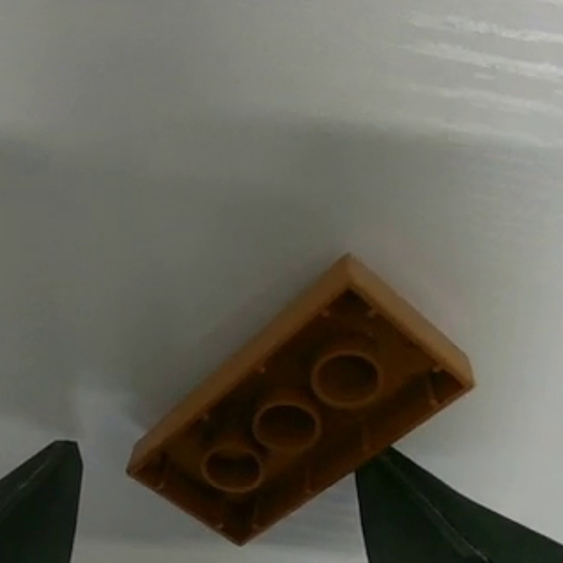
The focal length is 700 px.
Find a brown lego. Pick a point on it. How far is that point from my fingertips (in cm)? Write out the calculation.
Where the fingertips would meet: at (217, 455), depth ≈ 14.9 cm
Brown lego: at (349, 370), depth ≈ 12.8 cm
Ahead = object depth − fingertip depth = 12.8 − 14.9 = -2.1 cm
Right of the fingertips ≈ 2.5 cm
Down from the fingertips ≈ -1.8 cm
Distance = √(ahead² + right² + down²) = √((-2.1)² + 2.5² + (-1.8)²) = 3.7 cm
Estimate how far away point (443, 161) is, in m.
0.110
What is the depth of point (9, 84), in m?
0.111
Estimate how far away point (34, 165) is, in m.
0.119
